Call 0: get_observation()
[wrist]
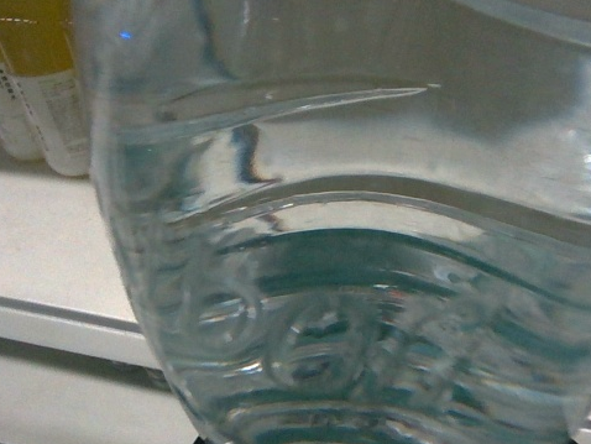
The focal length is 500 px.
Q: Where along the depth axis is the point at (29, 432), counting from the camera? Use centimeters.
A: 57.2
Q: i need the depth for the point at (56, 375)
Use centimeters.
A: 63.1
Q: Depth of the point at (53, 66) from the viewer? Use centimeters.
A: 40.5
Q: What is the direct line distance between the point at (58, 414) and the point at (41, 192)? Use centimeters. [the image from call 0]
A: 29.1
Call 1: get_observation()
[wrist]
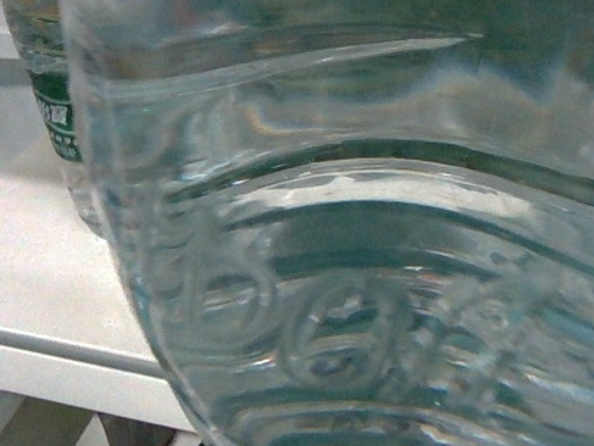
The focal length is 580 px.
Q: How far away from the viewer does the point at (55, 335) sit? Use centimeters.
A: 31.4
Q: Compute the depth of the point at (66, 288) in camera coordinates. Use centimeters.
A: 34.3
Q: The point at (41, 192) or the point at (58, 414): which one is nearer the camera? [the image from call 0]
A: point at (41, 192)
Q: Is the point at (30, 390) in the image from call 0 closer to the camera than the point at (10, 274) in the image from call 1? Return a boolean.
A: false
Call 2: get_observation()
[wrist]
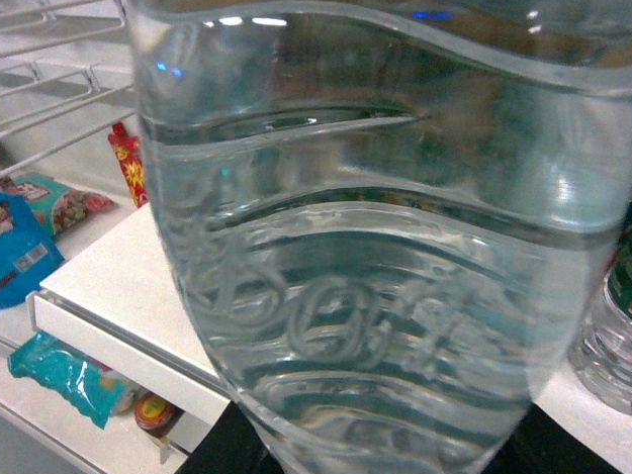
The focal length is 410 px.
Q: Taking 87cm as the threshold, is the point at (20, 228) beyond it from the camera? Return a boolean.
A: false
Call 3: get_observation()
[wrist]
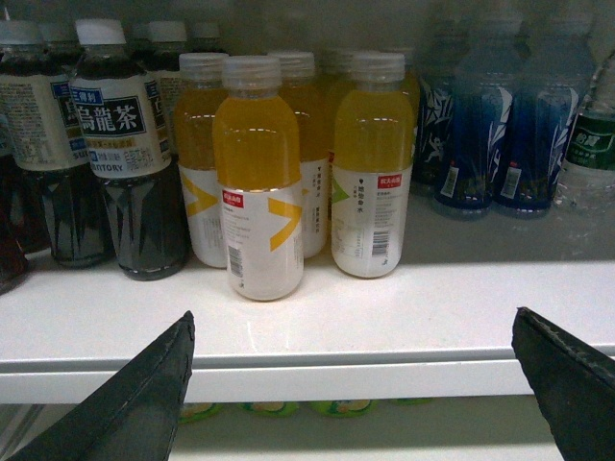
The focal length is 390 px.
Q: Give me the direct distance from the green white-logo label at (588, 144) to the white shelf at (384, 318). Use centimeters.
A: 31.8
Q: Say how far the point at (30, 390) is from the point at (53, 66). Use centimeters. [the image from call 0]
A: 41.9
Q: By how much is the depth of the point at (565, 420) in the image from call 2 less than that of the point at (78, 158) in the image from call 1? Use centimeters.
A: 11.9
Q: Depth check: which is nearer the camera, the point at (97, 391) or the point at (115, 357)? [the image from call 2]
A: point at (115, 357)
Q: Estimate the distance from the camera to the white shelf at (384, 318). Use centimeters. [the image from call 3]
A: 30.3
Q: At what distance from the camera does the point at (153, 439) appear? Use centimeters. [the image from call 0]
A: 55.4
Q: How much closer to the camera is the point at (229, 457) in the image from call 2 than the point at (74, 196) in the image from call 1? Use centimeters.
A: 29.3
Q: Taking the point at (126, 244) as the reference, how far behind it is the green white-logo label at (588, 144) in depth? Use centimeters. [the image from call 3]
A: 9.3
